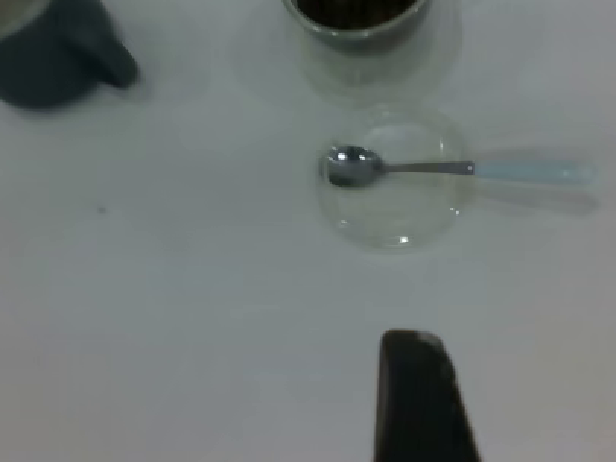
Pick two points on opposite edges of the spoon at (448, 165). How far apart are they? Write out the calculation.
Real size ≈ 14.1 cm
Opposite edges: (324, 165), (590, 165)
Size in the image = 590 - 324 = 266 px
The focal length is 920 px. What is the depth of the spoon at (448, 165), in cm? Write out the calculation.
Depth = focal length × real size / size in the image = 920 × 14.1 / 266 = 48.8 cm
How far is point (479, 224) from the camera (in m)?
0.495
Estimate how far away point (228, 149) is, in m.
0.558
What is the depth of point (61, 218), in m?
0.567
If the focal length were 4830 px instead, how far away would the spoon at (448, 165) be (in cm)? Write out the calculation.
Depth = focal length × real size / size in the image = 4830 × 14.1 / 266 = 256.0 cm
